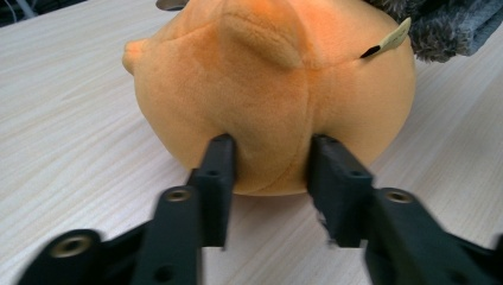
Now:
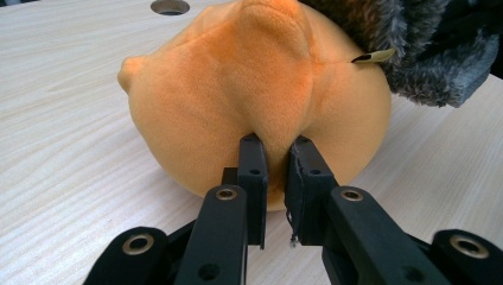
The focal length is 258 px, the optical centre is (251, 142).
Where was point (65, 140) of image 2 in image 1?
[81, 147]
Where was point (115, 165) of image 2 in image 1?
[131, 168]
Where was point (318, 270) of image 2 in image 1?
[354, 266]
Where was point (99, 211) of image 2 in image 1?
[117, 217]
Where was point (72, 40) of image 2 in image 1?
[82, 47]
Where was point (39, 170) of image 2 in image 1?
[58, 179]
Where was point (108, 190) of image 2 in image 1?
[125, 194]
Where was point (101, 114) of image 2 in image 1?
[114, 117]
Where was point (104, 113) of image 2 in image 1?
[117, 116]
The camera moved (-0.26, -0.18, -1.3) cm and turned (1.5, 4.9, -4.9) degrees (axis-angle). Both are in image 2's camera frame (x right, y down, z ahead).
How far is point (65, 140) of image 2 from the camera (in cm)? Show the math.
In image 1: (81, 147)
Lens distortion: small
Corrected for the turn = (81, 147) rotated by (-1.5, -4.9, 4.9) degrees = (47, 138)
Disparity in x = 47 - 65 = -18 px
Pixels from centre = 47 - 251 = -204 px
Depth = (focal length · move right - pixels from centre · move ahead) / disparity = (258 · (-0.26) - (-204) · (-1.3)) / (-18) = (-67.08 - 265.2) / (-18) = -332.28 / (-18) = 18.5 cm
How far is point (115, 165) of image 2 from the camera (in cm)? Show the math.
In image 1: (131, 168)
Lens distortion: small
Corrected for the turn = (131, 168) rotated by (-1.5, -4.9, 4.9) degrees = (100, 164)
Disparity in x = 100 - 115 = -15 px
Pixels from centre = 100 - 251 = -151 px
Depth = (focal length · move right - pixels from centre · move ahead) / disparity = (258 · (-0.26) - (-151) · (-1.3)) / (-15) = (-67.08 - 196.3) / (-15) = -263.38 / (-15) = 17.6 cm
